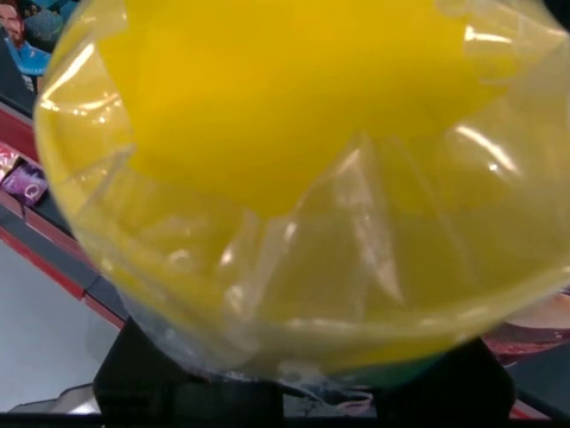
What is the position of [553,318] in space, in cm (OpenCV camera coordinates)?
(10.6, 4.1, 16.5)

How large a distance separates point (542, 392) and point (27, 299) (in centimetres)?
137.2

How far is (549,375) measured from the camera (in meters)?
0.229

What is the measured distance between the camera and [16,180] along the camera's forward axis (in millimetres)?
805

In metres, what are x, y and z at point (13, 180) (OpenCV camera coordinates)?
(-0.600, -0.075, 0.806)

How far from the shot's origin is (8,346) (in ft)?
3.650

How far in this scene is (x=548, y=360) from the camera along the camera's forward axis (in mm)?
232

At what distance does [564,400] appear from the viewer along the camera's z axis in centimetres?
22.3

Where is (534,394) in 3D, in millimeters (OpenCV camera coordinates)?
(134, 97, 223)

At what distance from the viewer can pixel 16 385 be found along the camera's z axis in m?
1.062

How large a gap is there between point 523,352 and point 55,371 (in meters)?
1.244

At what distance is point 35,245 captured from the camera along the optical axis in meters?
1.169

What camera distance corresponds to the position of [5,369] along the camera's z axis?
108.3 centimetres

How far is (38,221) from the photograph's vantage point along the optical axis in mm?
780
